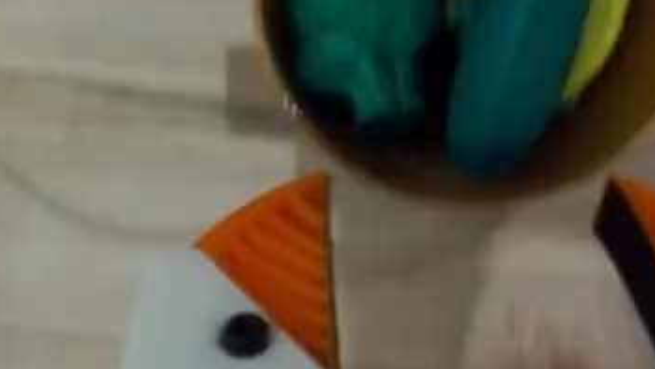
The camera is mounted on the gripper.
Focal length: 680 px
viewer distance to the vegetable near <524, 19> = 0.19 m
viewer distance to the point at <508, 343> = 0.36 m
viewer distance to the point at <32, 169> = 0.32 m
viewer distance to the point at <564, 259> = 0.34 m
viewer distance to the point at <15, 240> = 0.33 m
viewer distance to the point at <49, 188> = 0.32 m
